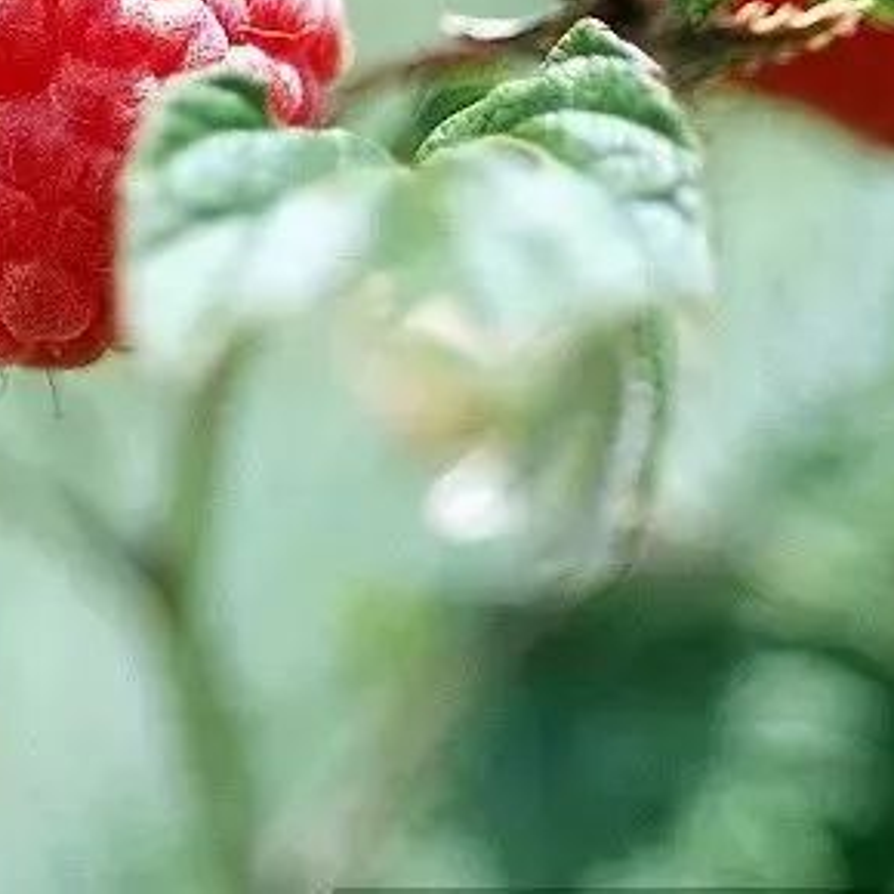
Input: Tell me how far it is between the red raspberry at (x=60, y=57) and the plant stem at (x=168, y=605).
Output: A string stretched from the red raspberry at (x=60, y=57) to the plant stem at (x=168, y=605) would measure 2.0 inches.
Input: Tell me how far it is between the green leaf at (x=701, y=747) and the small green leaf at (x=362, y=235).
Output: A string stretched from the green leaf at (x=701, y=747) to the small green leaf at (x=362, y=235) would measure 3.4 inches.
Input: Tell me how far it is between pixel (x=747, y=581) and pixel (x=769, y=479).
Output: A string stretched from pixel (x=747, y=581) to pixel (x=769, y=479) would measure 0.2 inches.
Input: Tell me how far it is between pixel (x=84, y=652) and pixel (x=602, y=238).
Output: A string stretched from pixel (x=84, y=652) to pixel (x=602, y=238) would measure 4.8 inches.
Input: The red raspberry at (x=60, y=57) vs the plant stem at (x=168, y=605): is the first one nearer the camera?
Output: Yes
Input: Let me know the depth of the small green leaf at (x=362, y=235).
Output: The estimated depth of the small green leaf at (x=362, y=235) from the camera is 5.5 inches.
